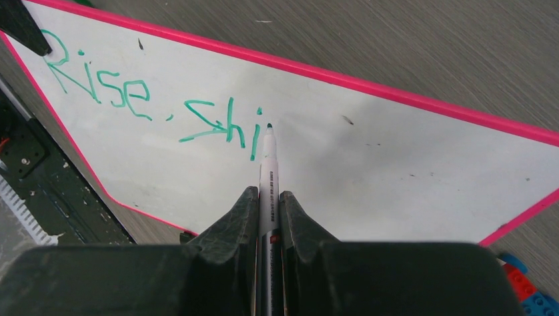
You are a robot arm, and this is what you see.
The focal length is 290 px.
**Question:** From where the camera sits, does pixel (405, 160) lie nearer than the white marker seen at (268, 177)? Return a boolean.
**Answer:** false

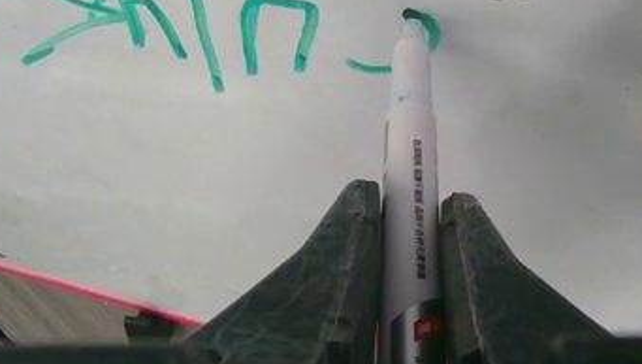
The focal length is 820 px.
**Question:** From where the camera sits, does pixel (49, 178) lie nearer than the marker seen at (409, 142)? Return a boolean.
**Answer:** false

